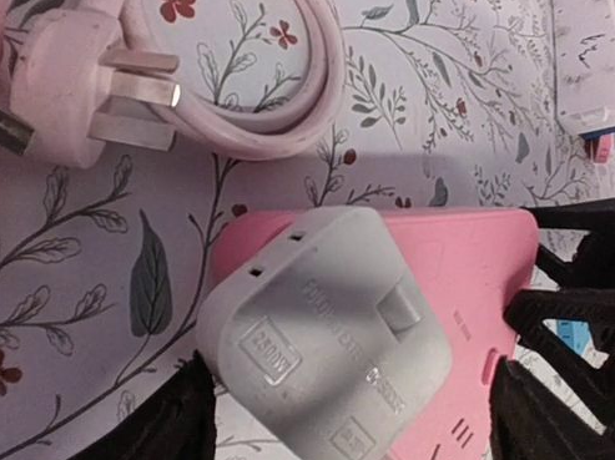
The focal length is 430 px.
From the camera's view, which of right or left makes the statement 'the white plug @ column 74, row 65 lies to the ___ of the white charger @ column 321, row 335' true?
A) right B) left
B
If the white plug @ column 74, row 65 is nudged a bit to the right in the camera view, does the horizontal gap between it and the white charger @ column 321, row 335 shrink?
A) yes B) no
A
